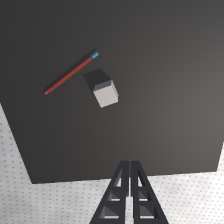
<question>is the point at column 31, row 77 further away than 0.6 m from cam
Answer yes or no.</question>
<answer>no</answer>
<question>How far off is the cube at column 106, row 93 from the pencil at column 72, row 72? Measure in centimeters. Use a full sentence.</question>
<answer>The distance of the pencil at column 72, row 72 from the cube at column 106, row 93 is about 6.7 cm.</answer>
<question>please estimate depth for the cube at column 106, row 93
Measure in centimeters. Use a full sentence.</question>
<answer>Looking through the camera, the cube at column 106, row 93 is about 30.0 cm away.</answer>
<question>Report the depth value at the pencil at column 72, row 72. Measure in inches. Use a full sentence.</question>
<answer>In this image, the depth of the pencil at column 72, row 72 is roughly 12.3 in.</answer>
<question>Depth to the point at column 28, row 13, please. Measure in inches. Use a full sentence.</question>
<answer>Relative to the camera, the point at column 28, row 13 sits at a depth of 11.1 in.</answer>
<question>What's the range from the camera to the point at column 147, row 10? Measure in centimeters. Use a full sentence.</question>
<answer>From where the picture was taken, the point at column 147, row 10 is about 27.0 cm away.</answer>
